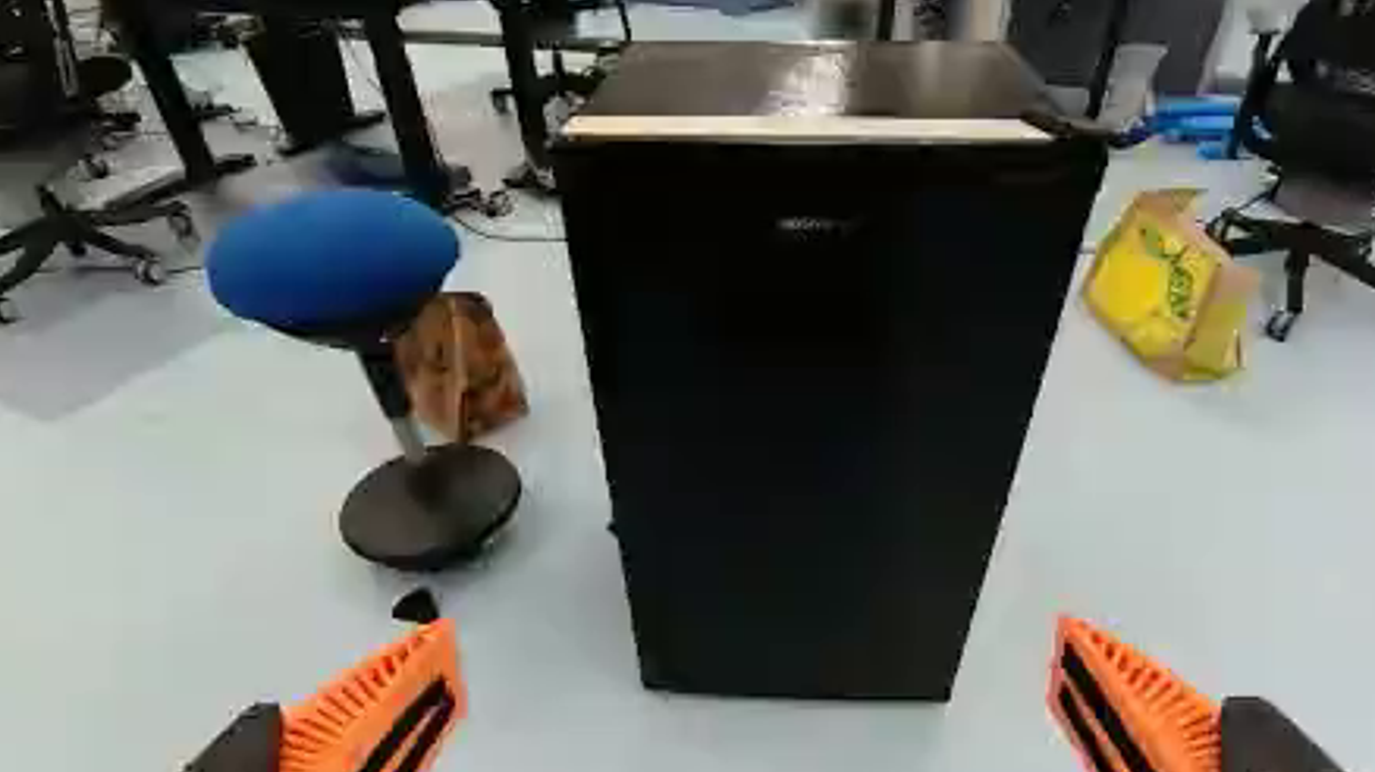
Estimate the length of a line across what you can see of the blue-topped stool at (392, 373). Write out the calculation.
Physical span ≈ 56.8 cm
Opposite edges: (299, 199), (484, 545)
Span in pixels = √((484 − 299)² + (545 − 199)²) = 392 px
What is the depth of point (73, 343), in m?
1.894
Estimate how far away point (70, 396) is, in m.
1.709
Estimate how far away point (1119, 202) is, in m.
2.546
